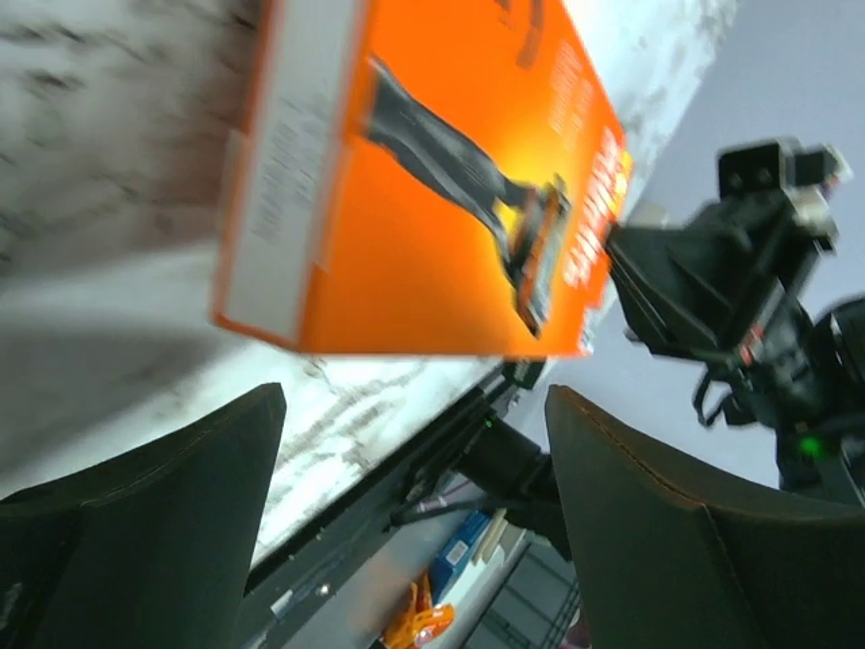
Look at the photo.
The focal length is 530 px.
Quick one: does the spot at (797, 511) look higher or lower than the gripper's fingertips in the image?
lower
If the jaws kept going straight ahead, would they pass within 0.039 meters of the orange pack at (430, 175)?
no
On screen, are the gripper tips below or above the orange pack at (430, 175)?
below
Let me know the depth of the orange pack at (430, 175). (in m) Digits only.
0.109
